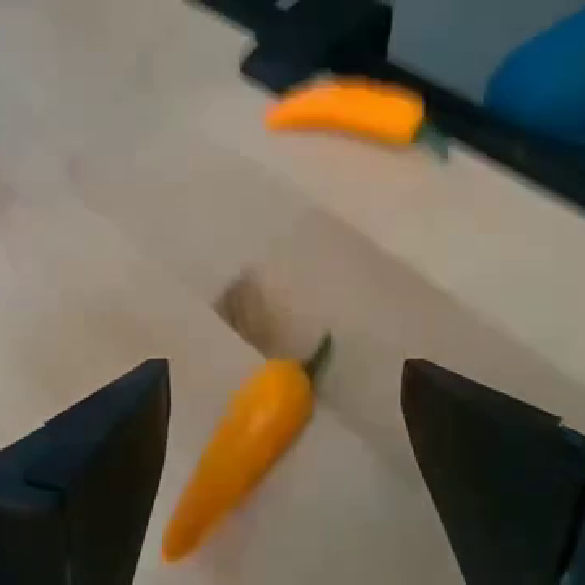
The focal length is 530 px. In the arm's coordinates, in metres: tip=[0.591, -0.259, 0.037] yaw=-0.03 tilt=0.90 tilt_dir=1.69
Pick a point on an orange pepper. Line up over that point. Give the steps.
Orange pepper: at (239, 437)
Going straight down, the gripper lands at: (302, 418)
Error right in the picture ~ -0.015 m
Error up in the picture ~ -0.004 m
Picture right, in the arm's axes = (cos(yaw), sin(yaw)) = (cos(-0.03), sin(-0.03)) = (1.000, -0.030)
Picture up, in the arm's axes = (-sin(yaw), cos(yaw)) = (0.030, 1.000)
Move = error right * picture right + error up * picture up = -0.015 * (1.000, -0.030) + (-0.004) * (0.030, 1.000) = (-0.015, -0.004) m
New position = tip + move = (0.591, -0.259) + (-0.015, -0.004) = (0.576, -0.263) m
Distance to move = sqrt((-0.015)**2 + (-0.004)**2) = 0.016 m
Already lined up (within 0.02 m)? 0.016 < 0.02, so yes
